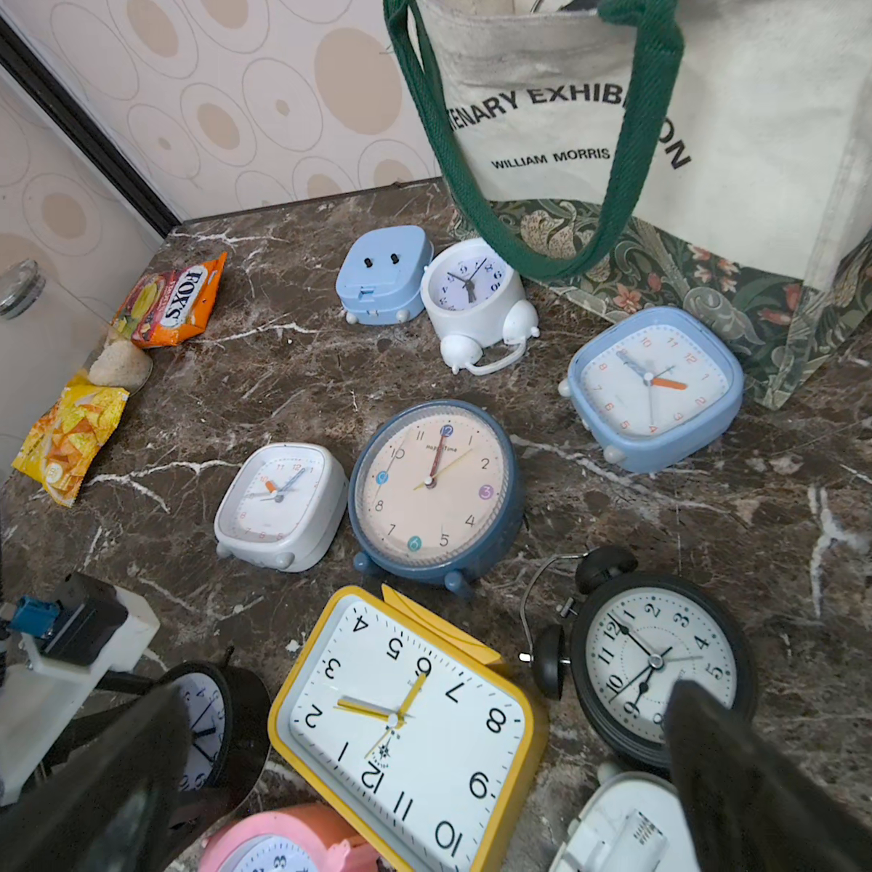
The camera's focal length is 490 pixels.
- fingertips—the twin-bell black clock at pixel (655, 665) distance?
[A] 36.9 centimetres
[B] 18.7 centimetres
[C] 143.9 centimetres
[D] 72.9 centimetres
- B
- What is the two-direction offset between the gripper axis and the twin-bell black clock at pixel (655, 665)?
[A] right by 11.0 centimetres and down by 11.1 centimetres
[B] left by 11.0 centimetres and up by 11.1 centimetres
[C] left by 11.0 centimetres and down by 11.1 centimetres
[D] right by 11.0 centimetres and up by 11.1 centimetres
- A
